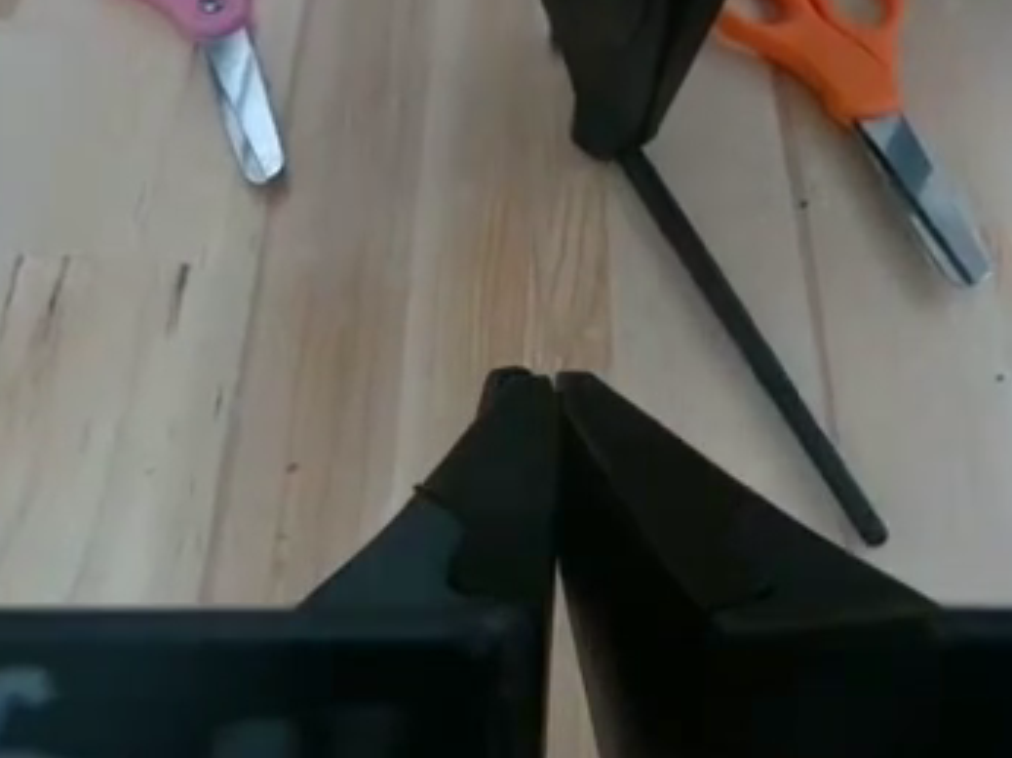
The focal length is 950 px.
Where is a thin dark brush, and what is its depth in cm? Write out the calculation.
Pixel: (761, 358)
Edges: (626, 149), (879, 543)
Size in the image = √((879 − 626)² + (543 − 149)²) = 468 px
Real size ≈ 10.1 cm
Distance = focal length × real size / size in the image = 950 × 10.1 / 468 = 20.5 cm
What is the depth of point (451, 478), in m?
0.076
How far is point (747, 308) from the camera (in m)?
0.208
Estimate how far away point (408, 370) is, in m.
0.198
